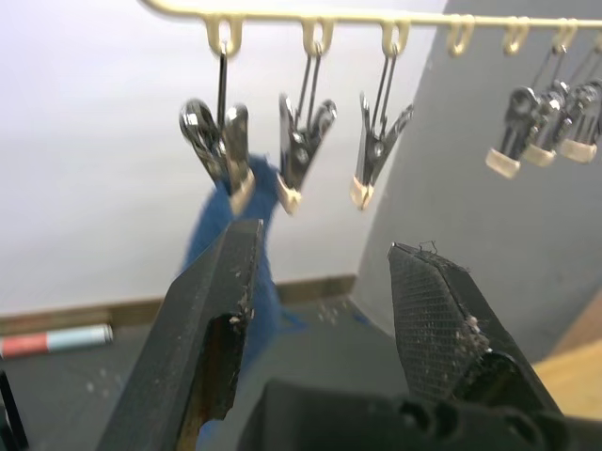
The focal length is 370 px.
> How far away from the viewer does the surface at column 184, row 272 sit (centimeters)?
7.6
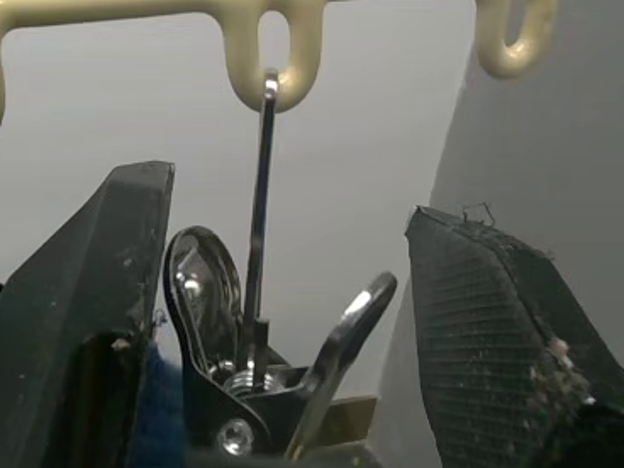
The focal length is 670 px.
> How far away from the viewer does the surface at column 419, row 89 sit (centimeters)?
77.7
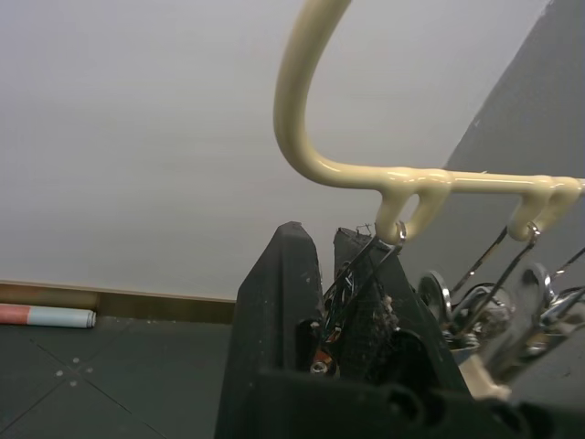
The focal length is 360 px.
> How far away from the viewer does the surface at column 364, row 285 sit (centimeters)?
7.6
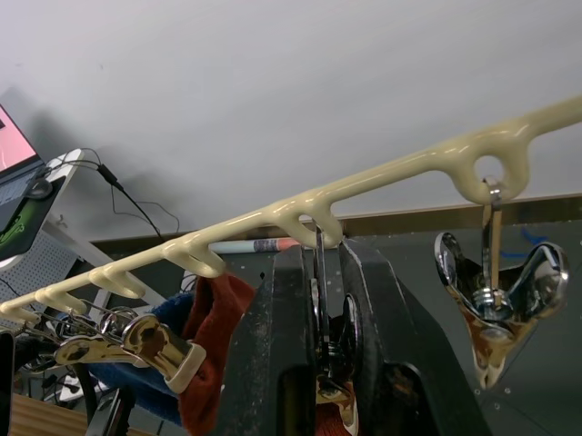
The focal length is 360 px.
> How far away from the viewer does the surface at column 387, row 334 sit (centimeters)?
6.2
